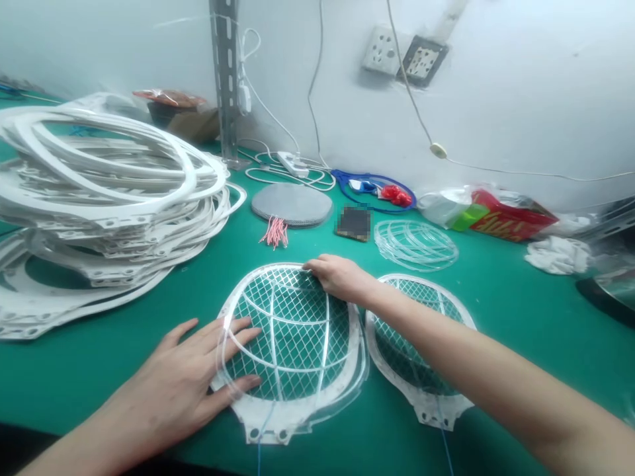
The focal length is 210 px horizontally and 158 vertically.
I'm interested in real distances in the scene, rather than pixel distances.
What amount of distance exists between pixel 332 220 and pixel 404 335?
1.061 ft

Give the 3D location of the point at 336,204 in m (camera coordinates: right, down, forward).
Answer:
(0.050, -0.115, 0.536)

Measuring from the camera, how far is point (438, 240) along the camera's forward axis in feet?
1.722

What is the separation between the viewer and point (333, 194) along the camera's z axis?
0.585 m

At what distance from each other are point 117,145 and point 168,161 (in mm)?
69

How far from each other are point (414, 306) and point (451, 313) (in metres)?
0.172

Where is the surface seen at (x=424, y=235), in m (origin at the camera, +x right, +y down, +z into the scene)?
(0.281, -0.011, 0.539)

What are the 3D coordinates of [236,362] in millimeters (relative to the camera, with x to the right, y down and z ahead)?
(-87, 177, 226)

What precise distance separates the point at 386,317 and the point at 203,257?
0.931 ft

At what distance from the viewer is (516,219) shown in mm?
585

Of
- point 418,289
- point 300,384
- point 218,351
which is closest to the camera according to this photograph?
point 218,351

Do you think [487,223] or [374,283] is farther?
[487,223]

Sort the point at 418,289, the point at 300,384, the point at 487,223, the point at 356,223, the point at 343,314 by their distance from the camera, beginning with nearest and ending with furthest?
1. the point at 300,384
2. the point at 343,314
3. the point at 418,289
4. the point at 356,223
5. the point at 487,223

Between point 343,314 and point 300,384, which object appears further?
point 343,314

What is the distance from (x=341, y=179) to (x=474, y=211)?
1.308 feet

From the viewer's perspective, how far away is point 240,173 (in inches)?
22.37

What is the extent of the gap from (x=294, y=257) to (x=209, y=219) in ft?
0.514

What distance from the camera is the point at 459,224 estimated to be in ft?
1.937

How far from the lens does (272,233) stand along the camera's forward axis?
390 millimetres

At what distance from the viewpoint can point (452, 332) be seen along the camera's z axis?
0.687 ft

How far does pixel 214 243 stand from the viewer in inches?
13.79

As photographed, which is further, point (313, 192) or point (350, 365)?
point (313, 192)

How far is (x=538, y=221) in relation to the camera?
0.584 m
